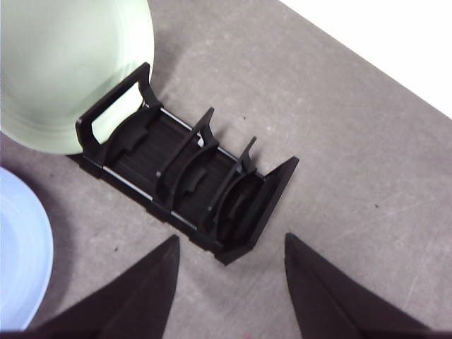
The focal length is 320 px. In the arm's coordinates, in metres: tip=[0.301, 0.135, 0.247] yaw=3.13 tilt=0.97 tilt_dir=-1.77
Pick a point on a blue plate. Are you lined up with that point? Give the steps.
Blue plate: pixel (25, 232)
Where the gripper would land if lowered vertically: (167, 322)
Error right in the image ≈ -0.136 m
Error up in the image ≈ 0.064 m
Image right, in the arm's axes = (cos(yaw), sin(yaw)) = (cos(3.13), sin(3.13)) = (-1.000, 0.012)
Image up, in the arm's axes = (-sin(yaw), cos(yaw)) = (-0.012, -1.000)
Move = error right · image right + error up · image up = -0.136 · (-1.000, 0.012) + 0.064 · (-0.012, -1.000) = (0.135, -0.066) m
Goal = tip + move = (0.301, 0.135) + (0.135, -0.066) = (0.436, 0.069) m
Length of the move = √(0.135² + (-0.066)²) = 0.150 m
Lined up (within 0.02 m)? 0.150 ≥ 0.02, so no
